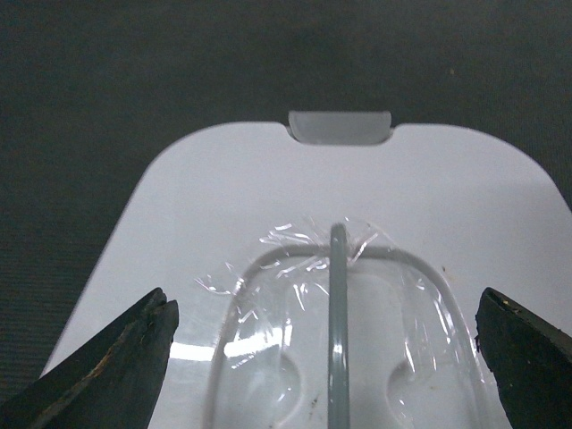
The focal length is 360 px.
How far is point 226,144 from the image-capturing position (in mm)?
206

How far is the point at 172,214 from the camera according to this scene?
0.176 metres

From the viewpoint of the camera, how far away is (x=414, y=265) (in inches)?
6.01

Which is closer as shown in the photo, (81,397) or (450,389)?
(81,397)

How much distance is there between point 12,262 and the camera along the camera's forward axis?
0.196m

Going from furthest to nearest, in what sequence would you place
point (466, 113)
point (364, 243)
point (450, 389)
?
point (466, 113)
point (364, 243)
point (450, 389)

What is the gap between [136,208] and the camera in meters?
0.181

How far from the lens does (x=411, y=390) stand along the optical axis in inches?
4.88

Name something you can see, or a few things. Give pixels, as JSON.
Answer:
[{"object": "grey clasp", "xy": [340, 128]}]

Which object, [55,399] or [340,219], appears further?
[340,219]

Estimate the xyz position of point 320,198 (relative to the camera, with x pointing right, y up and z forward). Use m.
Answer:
(0.014, 0.012, 0.176)

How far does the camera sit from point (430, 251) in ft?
0.511

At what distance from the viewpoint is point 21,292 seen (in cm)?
18.2

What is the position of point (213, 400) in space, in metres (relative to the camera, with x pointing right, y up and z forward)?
(-0.027, -0.062, 0.124)

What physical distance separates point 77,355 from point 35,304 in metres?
0.135

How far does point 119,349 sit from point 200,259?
0.087 metres

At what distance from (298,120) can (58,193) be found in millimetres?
155

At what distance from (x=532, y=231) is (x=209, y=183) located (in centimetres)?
15.6
